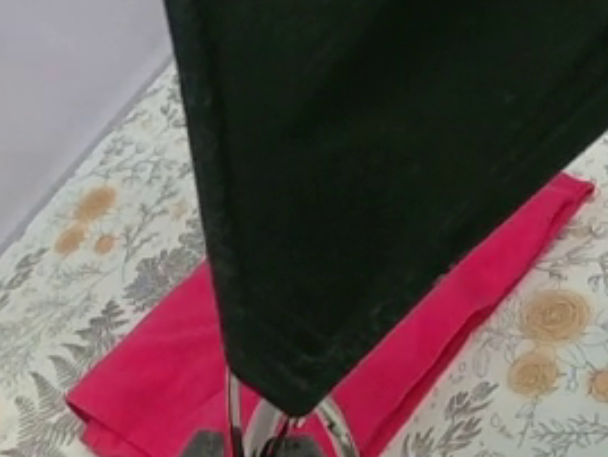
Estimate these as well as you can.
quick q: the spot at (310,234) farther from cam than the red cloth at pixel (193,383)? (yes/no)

no

